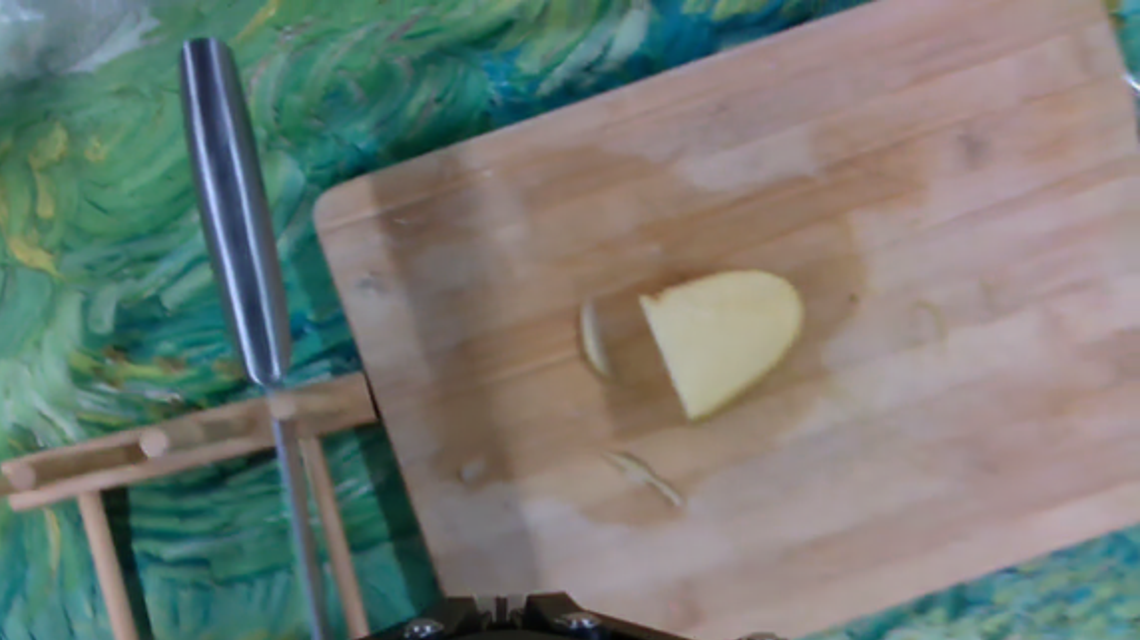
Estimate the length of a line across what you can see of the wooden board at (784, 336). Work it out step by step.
Actual size ≈ 23.5 cm
Edges: (692, 64), (878, 609)
Apparent size = √((878 - 692)² + (609 - 64)²) = 576 px
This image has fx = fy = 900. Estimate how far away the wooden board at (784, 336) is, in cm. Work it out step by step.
Distance from the camera = focal length · actual size / apparent size = 900 · 23.5 / 576 = 36.7 cm
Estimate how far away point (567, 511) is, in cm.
37.0
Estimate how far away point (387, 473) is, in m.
0.385
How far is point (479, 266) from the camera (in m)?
0.370
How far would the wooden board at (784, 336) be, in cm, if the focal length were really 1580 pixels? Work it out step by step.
Distance from the camera = focal length · actual size / apparent size = 1580 · 23.5 / 576 = 64.5 cm
